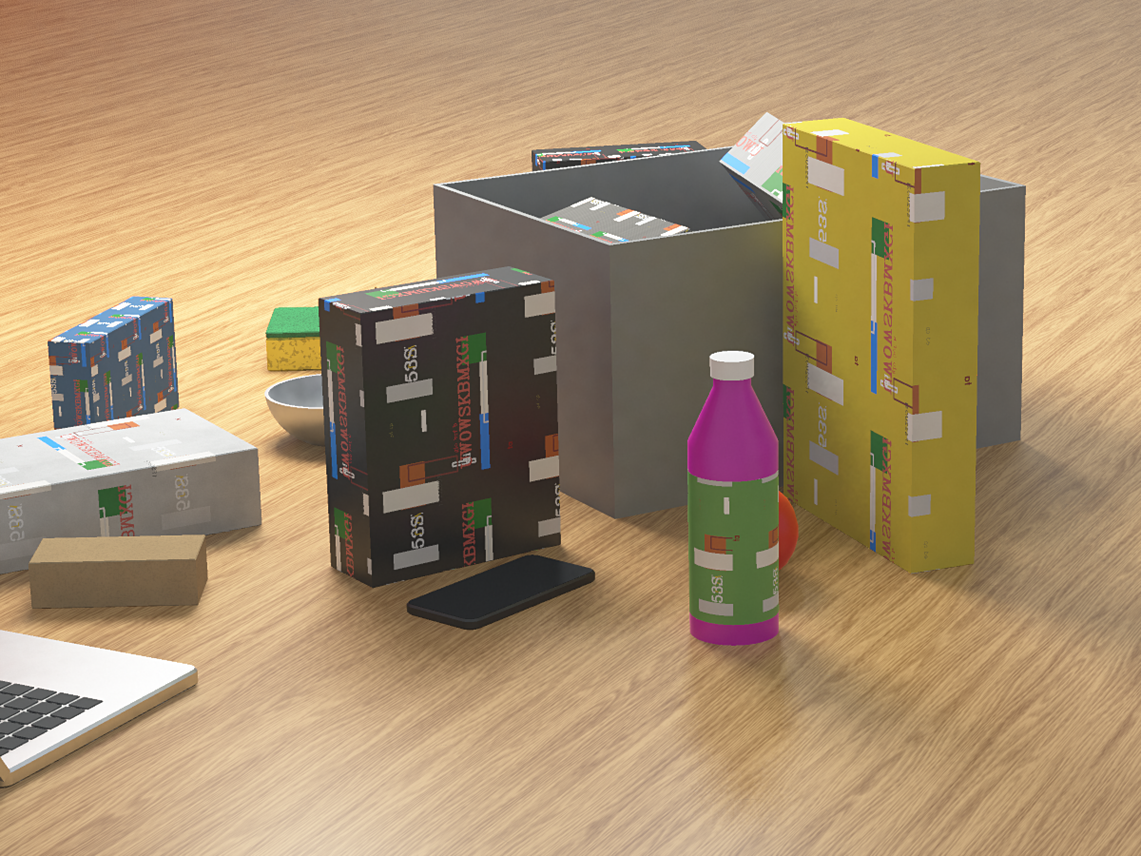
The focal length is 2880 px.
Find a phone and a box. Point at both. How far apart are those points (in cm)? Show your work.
Phone: pixel (500, 592), depth ≈ 207.7 cm
Box: pixel (440, 423), depth ≈ 211.9 cm
Gap across the image ≈ 13.0 cm
Depth gap = 211.9 − 207.7 = 4.2 cm
Straight-line distance = √(gap across the image² + depth gap²) = √(13.0² + 4.2²) = 13.7 cm
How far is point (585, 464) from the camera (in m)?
2.294
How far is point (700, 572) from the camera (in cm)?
198.0
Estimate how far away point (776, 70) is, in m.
4.433
